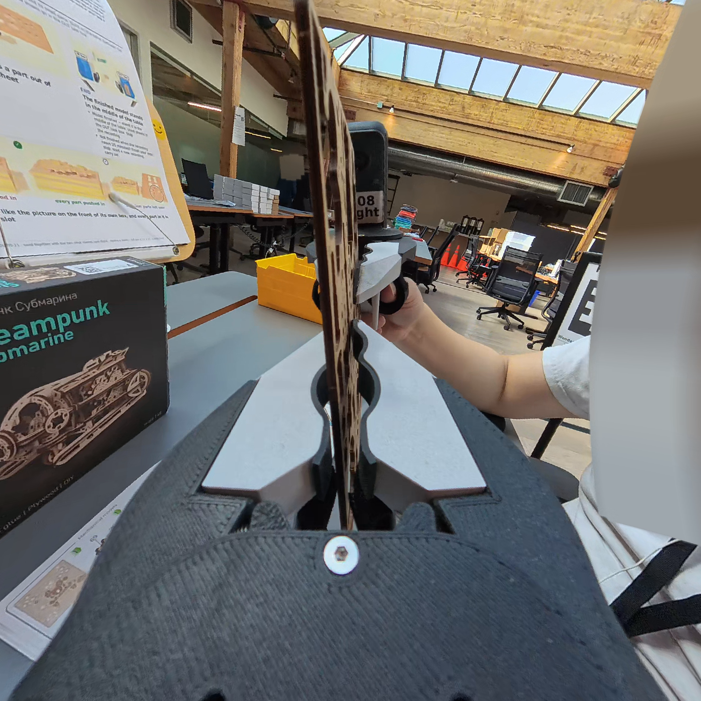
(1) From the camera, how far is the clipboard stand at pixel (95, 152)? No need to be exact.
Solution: 349 mm
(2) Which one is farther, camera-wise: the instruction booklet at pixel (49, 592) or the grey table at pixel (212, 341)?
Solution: The grey table
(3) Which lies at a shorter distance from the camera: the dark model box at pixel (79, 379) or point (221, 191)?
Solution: The dark model box at pixel (79, 379)
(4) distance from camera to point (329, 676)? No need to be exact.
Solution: 38 mm
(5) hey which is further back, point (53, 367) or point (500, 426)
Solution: Point (500, 426)
